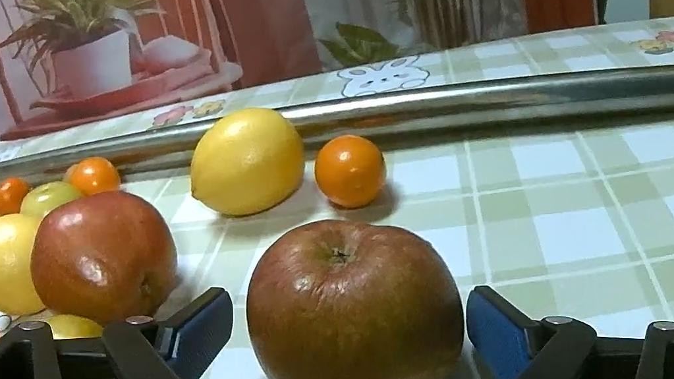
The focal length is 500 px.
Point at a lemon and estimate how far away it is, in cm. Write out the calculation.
Position in the image: (248, 163)
Edge pixels: (192, 162), (304, 162)
Span in pixels = 304 - 192 = 112 px
Actual span: about 5.9 cm
Distance from the camera = focal length * actual span / span in pixels = 500 * 5.9 / 112 = 26.3 cm
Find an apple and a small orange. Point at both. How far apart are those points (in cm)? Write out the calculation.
Apple: pixel (354, 309), depth: about 11.1 cm
Small orange: pixel (350, 166), depth: about 23.9 cm
Offset across the image: about 3.7 cm
Depth offset = 23.9 - 11.1 = 12.8 cm
Total distance = sqrt(offset across the image^2 + depth offset^2) = sqrt(3.7^2 + 12.8^2) = 13.3 cm
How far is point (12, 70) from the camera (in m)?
0.66
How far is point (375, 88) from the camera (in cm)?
38.4
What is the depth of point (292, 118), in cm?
30.4
